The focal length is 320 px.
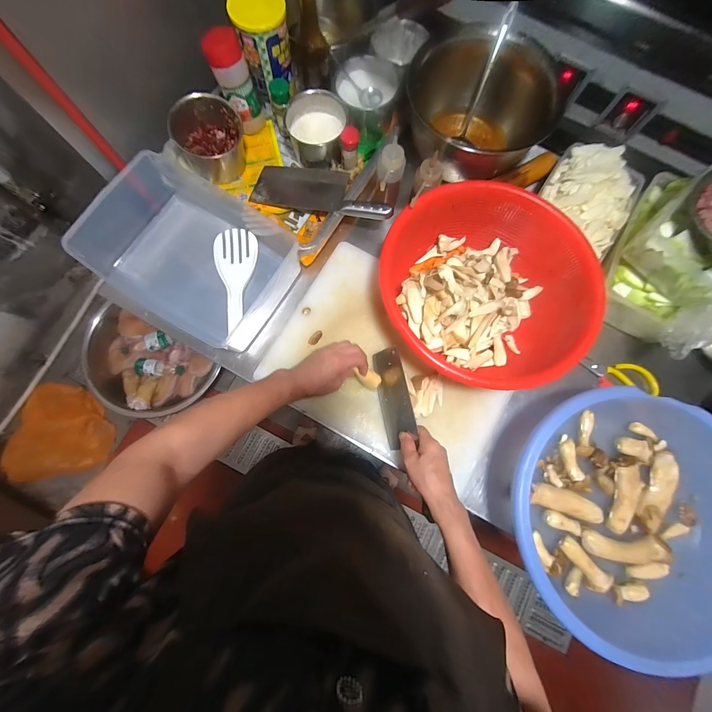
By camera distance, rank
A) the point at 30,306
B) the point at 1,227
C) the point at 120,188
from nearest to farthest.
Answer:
1. the point at 120,188
2. the point at 1,227
3. the point at 30,306

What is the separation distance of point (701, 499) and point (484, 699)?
0.566 meters

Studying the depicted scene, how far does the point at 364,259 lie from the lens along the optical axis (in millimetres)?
647

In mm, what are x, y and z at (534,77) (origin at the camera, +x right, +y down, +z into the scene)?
(310, -486, 557)

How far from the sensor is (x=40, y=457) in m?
1.218

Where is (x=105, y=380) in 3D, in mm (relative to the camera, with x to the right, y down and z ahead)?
(-938, 93, 1195)

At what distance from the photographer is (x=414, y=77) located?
1.919 feet

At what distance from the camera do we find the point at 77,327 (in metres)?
1.299

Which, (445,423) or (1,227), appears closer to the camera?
(445,423)

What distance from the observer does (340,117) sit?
647 mm

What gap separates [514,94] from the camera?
581 millimetres

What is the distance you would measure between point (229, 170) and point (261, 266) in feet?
0.678

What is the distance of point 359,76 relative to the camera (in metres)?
0.630

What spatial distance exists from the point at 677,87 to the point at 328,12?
0.831 m

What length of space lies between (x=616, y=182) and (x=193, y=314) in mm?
800

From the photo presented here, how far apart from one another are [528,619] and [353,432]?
3.551 ft

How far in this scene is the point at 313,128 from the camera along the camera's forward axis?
66.1 centimetres

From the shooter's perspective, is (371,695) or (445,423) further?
(445,423)

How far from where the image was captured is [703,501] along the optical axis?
50.7cm

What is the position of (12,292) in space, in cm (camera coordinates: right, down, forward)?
(-122.1, -22.6, 113.6)

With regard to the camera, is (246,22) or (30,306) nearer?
(246,22)

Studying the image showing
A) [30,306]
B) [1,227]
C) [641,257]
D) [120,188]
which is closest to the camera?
[641,257]

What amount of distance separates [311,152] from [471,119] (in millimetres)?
334
